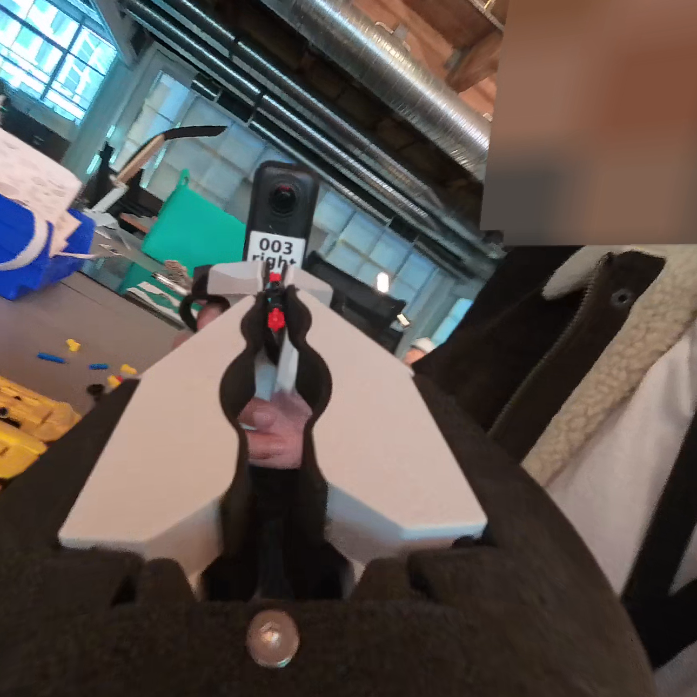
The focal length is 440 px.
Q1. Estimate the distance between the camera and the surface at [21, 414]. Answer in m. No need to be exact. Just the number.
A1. 0.22

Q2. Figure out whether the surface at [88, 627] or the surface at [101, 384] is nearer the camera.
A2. surface at [88, 627]

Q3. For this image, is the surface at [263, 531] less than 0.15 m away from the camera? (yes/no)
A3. No

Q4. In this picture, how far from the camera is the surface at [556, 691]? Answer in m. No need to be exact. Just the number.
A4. 0.05

